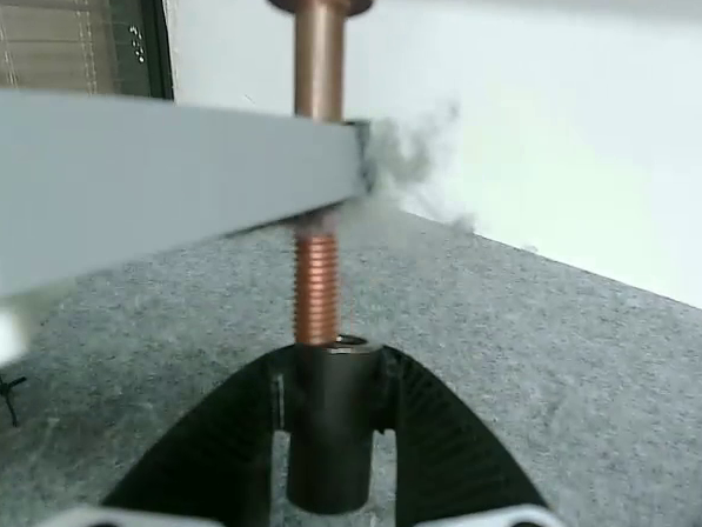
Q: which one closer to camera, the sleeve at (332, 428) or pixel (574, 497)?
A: the sleeve at (332, 428)
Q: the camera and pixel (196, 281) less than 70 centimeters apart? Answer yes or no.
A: yes
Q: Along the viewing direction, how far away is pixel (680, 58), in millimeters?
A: 362 millimeters
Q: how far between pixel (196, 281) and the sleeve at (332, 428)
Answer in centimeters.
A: 32.7 centimeters
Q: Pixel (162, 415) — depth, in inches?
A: 11.4 inches
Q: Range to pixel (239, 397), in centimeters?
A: 10.0 centimeters
